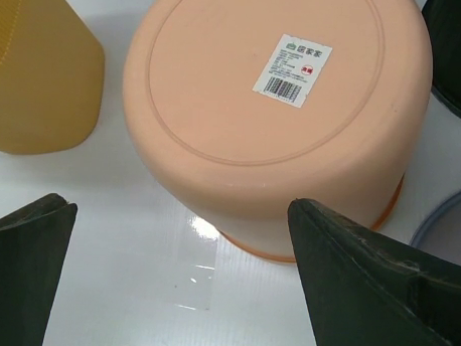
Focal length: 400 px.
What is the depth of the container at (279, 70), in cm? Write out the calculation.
Real size ≈ 19.6 cm
Edge pixels: (133, 41), (416, 139)
Size in the image = √((416 - 133)² + (139 - 41)²) = 299 px
Depth = focal length × real size / size in the image = 400 × 19.6 / 299 = 26.2 cm
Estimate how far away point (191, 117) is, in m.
0.253
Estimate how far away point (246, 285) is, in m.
0.447
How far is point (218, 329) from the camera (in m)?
0.443
